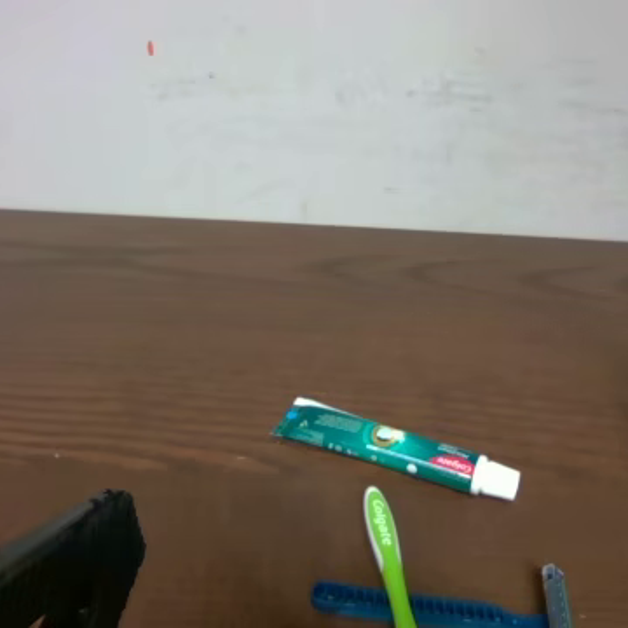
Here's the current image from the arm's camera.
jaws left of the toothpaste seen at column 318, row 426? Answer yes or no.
No.
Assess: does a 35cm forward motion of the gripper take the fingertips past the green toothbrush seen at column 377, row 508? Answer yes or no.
Yes.
